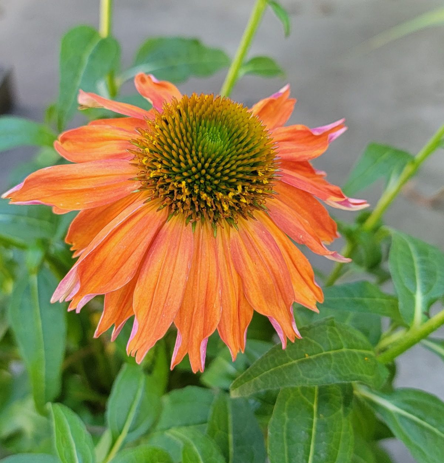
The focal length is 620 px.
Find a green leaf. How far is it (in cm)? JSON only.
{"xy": [314, 361], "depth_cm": 13.4}
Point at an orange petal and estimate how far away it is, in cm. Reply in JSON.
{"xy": [198, 301], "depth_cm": 13.7}
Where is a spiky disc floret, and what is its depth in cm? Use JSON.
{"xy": [206, 159], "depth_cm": 15.3}
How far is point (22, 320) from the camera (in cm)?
17.8
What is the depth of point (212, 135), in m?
0.15
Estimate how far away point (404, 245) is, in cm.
17.0
